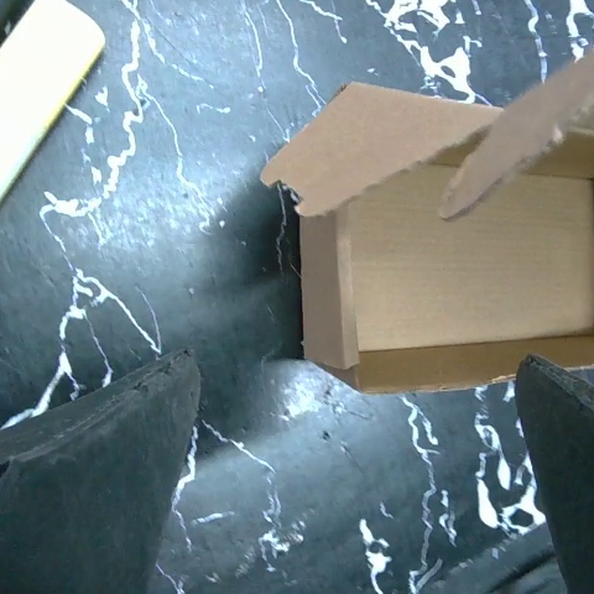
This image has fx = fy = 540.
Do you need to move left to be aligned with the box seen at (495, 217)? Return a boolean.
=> False
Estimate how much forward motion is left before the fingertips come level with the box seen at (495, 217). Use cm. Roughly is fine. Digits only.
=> 12
